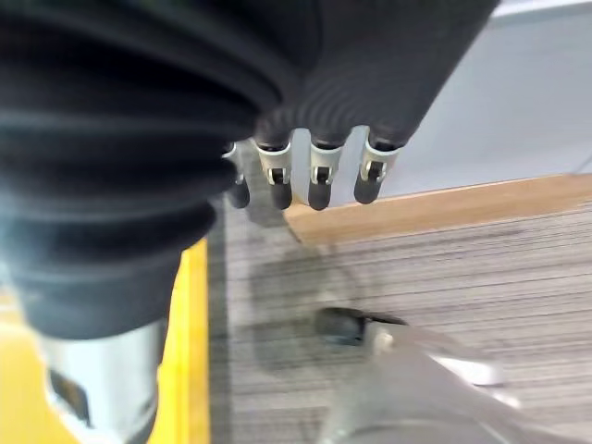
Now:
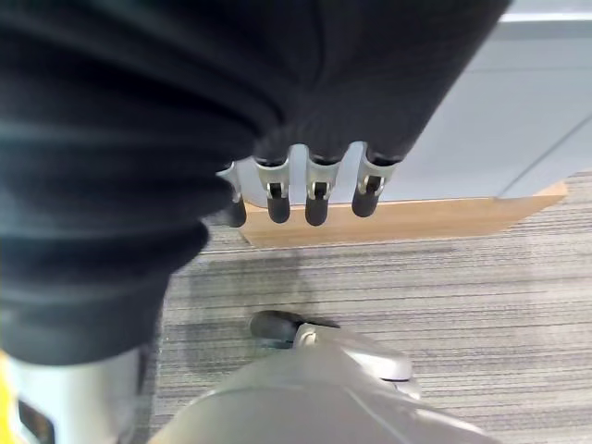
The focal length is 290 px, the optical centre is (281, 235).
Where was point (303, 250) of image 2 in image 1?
[356, 244]
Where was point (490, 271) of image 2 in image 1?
[566, 251]
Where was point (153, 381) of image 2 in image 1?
[227, 379]
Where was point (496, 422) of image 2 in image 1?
[586, 412]
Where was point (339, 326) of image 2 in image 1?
[404, 321]
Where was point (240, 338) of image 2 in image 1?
[303, 335]
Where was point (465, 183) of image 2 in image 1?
[536, 161]
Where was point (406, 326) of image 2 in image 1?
[476, 315]
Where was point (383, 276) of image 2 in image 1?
[445, 265]
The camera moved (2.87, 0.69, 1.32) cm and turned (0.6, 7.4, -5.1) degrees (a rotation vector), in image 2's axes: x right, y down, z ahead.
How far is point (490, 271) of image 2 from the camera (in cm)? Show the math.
In image 1: (566, 251)
Lens distortion: small
With the camera's turn undone = (566, 251) rotated by (-0.6, -7.4, 5.1) degrees = (498, 273)
Disparity in x = 498 - 490 = 8 px, too small to triangulate
Estimated depth ≈ 52.7 cm
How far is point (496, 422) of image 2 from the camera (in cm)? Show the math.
In image 1: (586, 412)
Lens distortion: too large to triangulate
Estimated depth ≈ 49.2 cm
